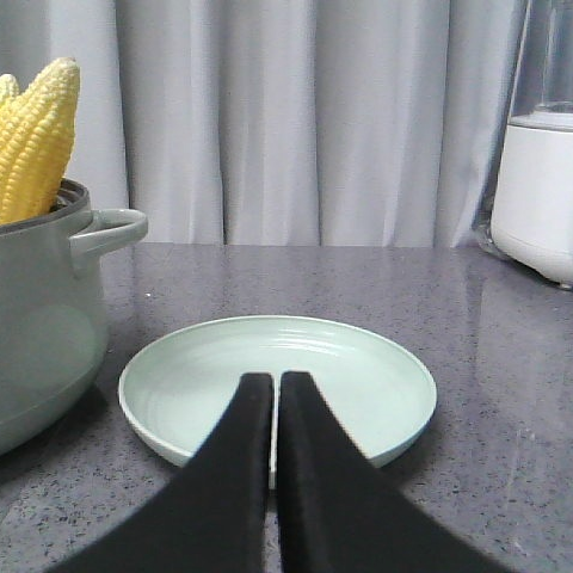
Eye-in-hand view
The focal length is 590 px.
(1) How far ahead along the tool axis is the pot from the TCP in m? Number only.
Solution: 0.163
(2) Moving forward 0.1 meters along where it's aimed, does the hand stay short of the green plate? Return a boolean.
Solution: True
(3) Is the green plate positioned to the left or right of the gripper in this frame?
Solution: left
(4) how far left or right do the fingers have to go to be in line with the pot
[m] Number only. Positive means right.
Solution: -0.133
